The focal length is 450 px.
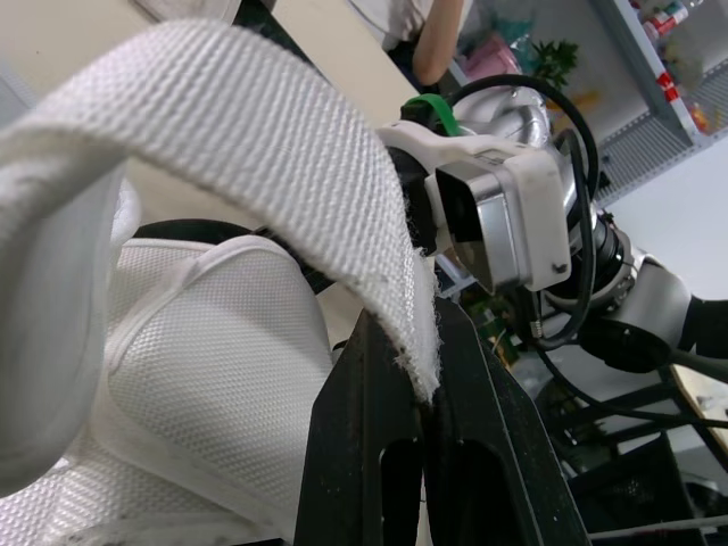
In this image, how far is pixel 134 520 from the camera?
0.090 metres

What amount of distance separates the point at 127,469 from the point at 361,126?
85mm

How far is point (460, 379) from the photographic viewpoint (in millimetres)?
64

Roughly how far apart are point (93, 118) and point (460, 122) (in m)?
0.192

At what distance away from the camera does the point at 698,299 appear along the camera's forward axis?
0.307 metres

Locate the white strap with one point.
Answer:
[284, 171]

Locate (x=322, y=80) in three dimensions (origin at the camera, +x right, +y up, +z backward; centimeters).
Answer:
(-0.6, 2.8, -6.4)

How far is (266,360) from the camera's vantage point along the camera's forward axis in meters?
0.122

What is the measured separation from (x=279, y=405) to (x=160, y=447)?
2.9 centimetres

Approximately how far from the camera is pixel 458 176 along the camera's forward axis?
146mm

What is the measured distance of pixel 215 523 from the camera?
9.7 centimetres

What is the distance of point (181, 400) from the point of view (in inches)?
3.92

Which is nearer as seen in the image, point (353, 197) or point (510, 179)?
point (353, 197)

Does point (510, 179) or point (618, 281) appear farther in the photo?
point (618, 281)

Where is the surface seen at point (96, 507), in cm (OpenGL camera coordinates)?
(-5.5, -4.8, -9.0)

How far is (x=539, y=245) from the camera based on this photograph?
0.467 ft

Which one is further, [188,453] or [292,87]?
[188,453]

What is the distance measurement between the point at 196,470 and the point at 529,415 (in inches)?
2.87
